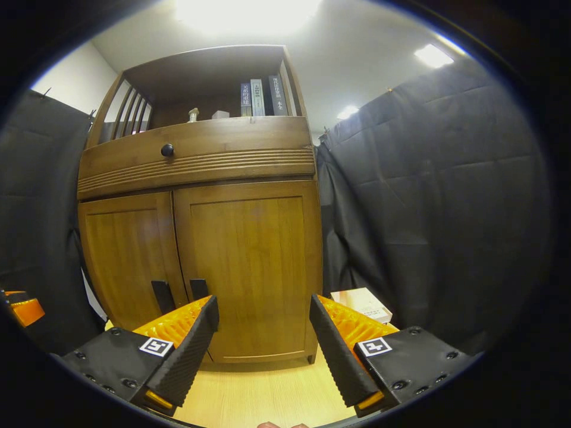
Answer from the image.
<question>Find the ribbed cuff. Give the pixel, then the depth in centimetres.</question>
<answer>I don't see a ribbed cuff.</answer>
<question>Distance of the shoe cabinet at column 198, row 261 from camera < 40 cm? Reply YES or NO.</question>
<answer>YES</answer>
